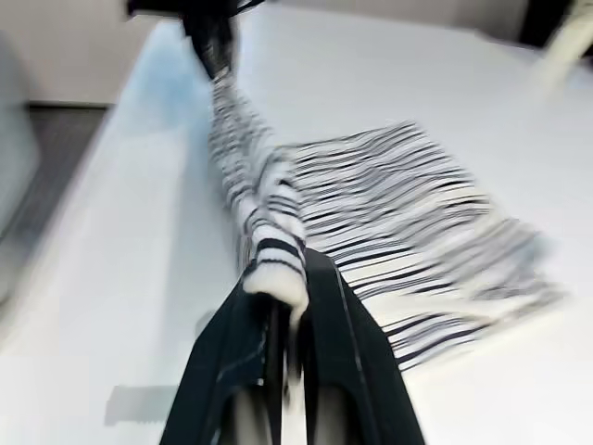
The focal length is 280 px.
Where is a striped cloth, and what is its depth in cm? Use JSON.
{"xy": [437, 263], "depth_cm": 23.0}
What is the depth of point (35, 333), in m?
0.171
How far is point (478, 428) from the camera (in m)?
0.161
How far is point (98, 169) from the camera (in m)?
0.270
